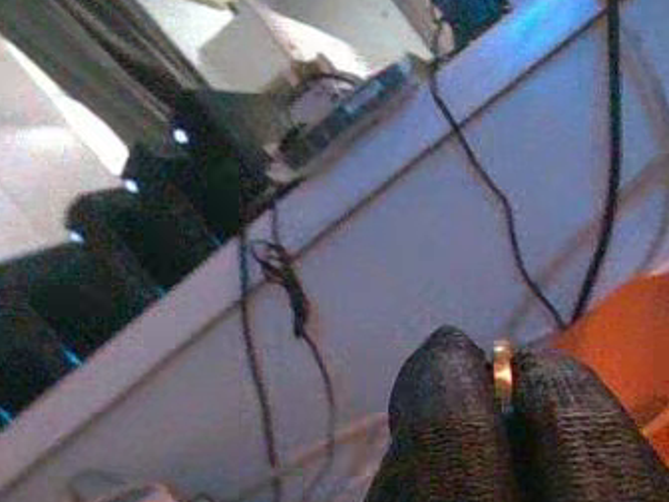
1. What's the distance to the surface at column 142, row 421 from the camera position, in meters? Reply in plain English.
The depth of the surface at column 142, row 421 is 0.639 m.
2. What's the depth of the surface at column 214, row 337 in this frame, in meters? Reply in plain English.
From the lens, the surface at column 214, row 337 is about 0.603 m away.
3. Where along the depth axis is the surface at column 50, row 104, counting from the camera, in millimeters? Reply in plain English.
The distance between the lens and the surface at column 50, row 104 is 1257 mm.
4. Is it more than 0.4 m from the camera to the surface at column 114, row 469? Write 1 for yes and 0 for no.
1
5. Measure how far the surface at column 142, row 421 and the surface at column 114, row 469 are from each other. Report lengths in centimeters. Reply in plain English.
The distance from the surface at column 142, row 421 to the surface at column 114, row 469 is 5.3 cm.
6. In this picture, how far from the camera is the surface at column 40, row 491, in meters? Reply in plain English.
The range from the camera to the surface at column 40, row 491 is 0.672 m.
